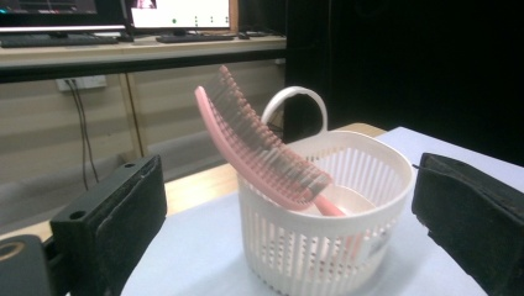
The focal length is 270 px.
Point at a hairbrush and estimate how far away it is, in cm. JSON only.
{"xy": [260, 148], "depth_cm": 17.2}
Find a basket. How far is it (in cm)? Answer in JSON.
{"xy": [328, 220], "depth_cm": 17.4}
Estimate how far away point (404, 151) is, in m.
0.481
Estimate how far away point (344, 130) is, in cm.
62.6
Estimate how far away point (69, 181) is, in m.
1.238
